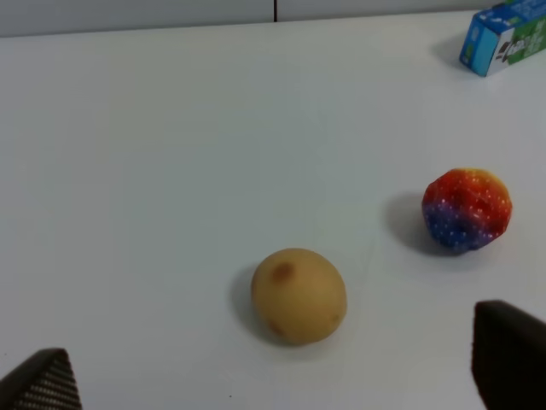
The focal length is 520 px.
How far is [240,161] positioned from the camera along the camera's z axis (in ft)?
1.726

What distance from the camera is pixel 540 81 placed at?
608 mm

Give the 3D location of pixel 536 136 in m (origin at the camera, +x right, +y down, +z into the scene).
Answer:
(0.277, -0.068, 0.549)

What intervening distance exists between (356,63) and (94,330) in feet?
1.392

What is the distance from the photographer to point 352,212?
0.484 metres

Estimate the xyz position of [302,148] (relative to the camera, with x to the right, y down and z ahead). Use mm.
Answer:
(32, -56, 538)

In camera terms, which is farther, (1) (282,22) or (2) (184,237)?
(1) (282,22)

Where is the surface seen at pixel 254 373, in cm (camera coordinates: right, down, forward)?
(-1.2, 12.7, 38.5)

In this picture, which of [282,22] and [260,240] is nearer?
[260,240]

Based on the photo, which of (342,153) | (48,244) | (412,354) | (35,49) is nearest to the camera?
(412,354)

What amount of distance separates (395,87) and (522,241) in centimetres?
23.1

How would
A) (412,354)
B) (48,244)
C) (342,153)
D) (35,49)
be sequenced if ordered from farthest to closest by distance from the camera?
(35,49) > (342,153) > (48,244) > (412,354)

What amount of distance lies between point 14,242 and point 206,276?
0.176 meters

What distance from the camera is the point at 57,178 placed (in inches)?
20.16

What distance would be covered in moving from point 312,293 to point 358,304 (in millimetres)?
66

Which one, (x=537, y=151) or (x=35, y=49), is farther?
(x=35, y=49)

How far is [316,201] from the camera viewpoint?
49.2cm

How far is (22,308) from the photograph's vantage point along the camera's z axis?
1.379ft

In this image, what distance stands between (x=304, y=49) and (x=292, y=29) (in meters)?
0.048

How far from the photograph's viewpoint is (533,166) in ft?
1.708

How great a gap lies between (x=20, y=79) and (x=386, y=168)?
0.433 metres

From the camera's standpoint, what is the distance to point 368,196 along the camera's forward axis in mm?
496

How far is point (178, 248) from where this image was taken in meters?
0.458
